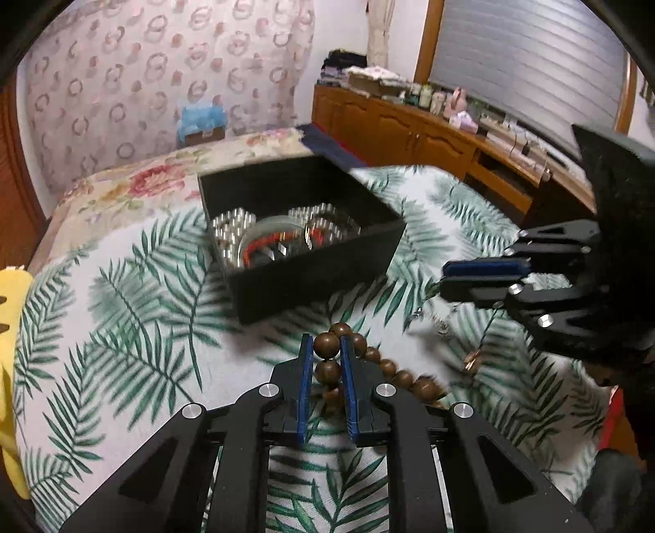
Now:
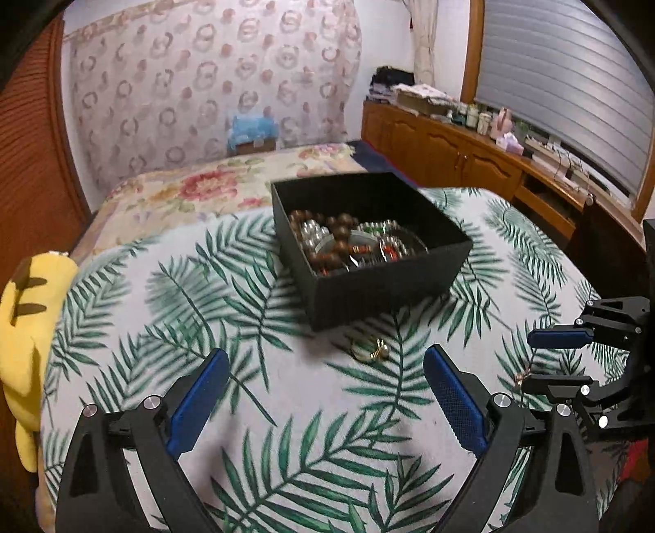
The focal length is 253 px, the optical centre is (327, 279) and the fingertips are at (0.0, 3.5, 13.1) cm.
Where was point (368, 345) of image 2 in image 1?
[298, 335]
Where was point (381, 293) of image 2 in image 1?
[310, 281]
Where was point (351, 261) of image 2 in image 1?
[278, 249]
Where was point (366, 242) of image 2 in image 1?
[294, 229]
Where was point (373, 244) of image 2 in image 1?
[301, 230]
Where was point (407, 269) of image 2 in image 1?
[333, 254]
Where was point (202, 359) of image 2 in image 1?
[141, 362]
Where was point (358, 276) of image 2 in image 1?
[280, 266]
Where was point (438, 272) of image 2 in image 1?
[370, 254]
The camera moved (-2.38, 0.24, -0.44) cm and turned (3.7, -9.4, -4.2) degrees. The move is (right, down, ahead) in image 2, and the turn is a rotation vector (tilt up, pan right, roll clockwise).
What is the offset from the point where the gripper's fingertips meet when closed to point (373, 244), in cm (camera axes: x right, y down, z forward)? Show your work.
Match in image 1: (301, 230)
Lens distortion: too large to triangulate
Estimated depth ~ 20.8 cm
Right of the camera = (x - centre x) * depth / focal length = (373 - 327) * 20.8 / 253 = 3.8 cm
Down from the camera = (y - centre y) * depth / focal length = (244 - 279) * 20.8 / 253 = -2.9 cm
Offset = (right, down, depth) - fingertips = (3.8, -2.9, 20.8) - (0.0, 3.5, 13.1) = (3.8, -6.4, 7.7) cm
If I closed now, would that point be between the fingertips? no
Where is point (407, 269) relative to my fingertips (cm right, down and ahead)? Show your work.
Match in image 1: (333, 254)
Lens distortion: too large to triangulate
Estimated depth ~ 15.3 cm
Right of the camera ~ 5.0 cm
Down from the camera ~ -0.6 cm
Offset = (right, down, depth) - fingertips = (5.0, -0.6, 15.3) - (0.0, 3.5, 13.1) = (5.0, -4.1, 2.2) cm
If I closed now, would that point be between the fingertips? no
